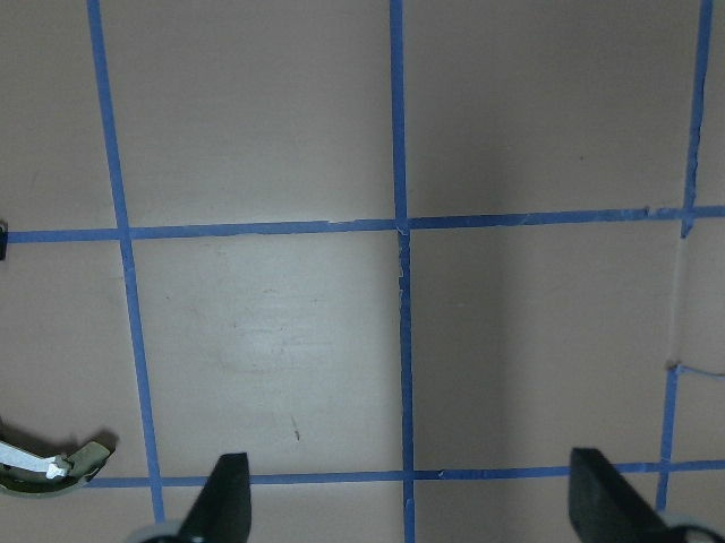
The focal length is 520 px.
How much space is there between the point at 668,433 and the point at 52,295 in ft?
1.882

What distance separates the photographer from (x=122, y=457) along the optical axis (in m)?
0.494

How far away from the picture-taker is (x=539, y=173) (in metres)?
0.438

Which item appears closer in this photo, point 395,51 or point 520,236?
point 395,51

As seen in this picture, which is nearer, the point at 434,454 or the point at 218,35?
the point at 218,35

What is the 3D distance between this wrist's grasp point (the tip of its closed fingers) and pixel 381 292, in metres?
0.302

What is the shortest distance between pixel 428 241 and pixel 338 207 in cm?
8.3

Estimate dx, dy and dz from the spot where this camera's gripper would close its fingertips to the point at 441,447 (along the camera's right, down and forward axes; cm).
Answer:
(5.7, 10.7, 32.9)

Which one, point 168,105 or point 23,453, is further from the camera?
point 23,453

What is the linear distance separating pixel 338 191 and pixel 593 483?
34.4cm

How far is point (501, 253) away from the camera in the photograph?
0.452 metres

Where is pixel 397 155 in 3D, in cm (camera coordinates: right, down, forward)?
(2.5, -9.6, 43.6)

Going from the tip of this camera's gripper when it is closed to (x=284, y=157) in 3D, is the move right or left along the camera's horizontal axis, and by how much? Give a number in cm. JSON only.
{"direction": "left", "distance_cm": 8.1}

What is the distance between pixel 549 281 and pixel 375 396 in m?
0.187

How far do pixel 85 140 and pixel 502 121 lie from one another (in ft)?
1.132

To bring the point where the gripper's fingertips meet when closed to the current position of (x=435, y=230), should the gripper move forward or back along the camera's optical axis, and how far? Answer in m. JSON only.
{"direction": "forward", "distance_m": 0.288}

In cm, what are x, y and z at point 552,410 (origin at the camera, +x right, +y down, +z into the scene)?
(17.0, 12.9, 48.2)

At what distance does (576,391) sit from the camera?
47.8 cm

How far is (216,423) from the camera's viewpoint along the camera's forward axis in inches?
19.16

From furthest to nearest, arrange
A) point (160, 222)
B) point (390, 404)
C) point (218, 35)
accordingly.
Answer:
point (390, 404) > point (160, 222) > point (218, 35)

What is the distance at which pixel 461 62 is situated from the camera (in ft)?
1.379

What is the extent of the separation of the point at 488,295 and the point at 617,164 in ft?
0.501

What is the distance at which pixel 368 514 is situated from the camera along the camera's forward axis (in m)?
0.505

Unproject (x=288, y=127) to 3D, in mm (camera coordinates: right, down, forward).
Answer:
(-65, -118, 432)

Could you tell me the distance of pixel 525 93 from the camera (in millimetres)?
425

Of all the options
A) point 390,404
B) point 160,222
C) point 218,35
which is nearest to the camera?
point 218,35

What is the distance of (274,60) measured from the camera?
42.1cm
